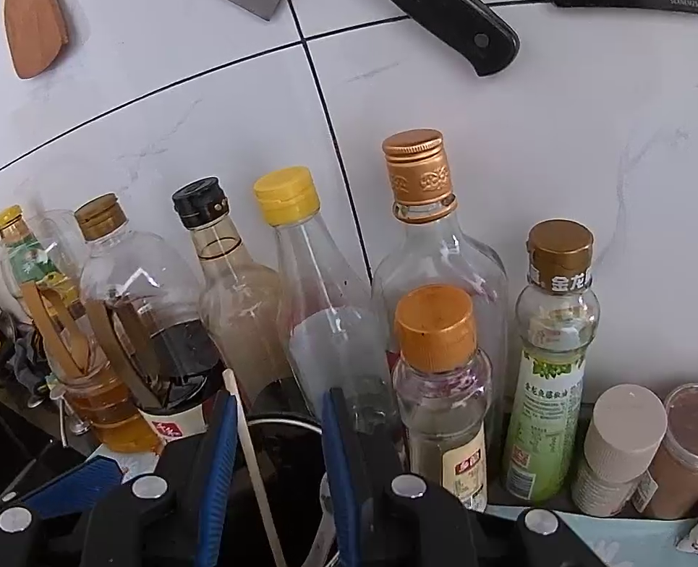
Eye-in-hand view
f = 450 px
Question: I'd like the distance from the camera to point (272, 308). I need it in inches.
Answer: Depth: 11.3in.

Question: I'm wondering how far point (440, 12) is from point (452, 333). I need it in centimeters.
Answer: They're about 14.4cm apart.

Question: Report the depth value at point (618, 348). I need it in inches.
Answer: Maybe 10.2in.

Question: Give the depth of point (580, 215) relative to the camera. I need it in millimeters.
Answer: I'd estimate 225mm.

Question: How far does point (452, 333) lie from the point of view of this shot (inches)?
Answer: That's 6.9in.

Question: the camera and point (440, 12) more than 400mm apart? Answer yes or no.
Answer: No

